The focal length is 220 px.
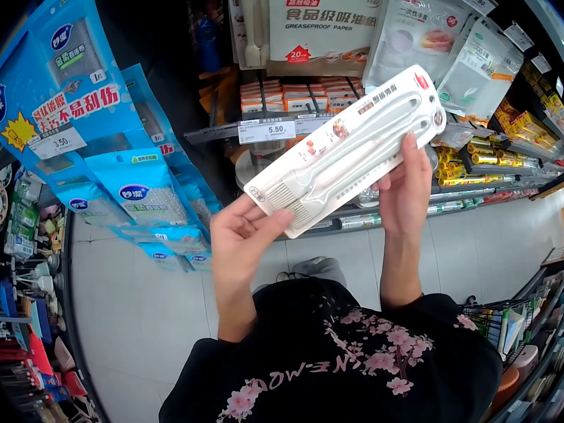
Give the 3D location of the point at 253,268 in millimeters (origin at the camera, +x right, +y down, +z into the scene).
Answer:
(-30, 60, 222)

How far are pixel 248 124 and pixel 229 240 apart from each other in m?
0.23

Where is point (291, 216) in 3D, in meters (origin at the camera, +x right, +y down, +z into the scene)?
(0.009, 0.005, 0.213)

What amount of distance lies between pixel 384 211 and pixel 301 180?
0.13 meters

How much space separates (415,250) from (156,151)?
1.101 ft

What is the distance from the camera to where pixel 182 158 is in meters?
0.24

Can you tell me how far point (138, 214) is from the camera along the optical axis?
0.26 meters

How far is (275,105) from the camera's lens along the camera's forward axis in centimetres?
43.3

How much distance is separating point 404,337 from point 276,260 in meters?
1.22

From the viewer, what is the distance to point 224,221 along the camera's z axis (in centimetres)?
22.7

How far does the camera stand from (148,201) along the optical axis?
0.23m

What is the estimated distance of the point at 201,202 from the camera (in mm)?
351

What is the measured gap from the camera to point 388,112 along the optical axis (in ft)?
0.62

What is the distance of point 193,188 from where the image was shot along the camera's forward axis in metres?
0.32

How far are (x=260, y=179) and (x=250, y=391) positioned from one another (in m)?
0.22

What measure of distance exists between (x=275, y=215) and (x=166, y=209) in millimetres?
147

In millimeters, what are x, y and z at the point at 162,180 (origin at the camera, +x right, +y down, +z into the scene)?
(-129, -34, 209)

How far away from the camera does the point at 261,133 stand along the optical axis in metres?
0.37
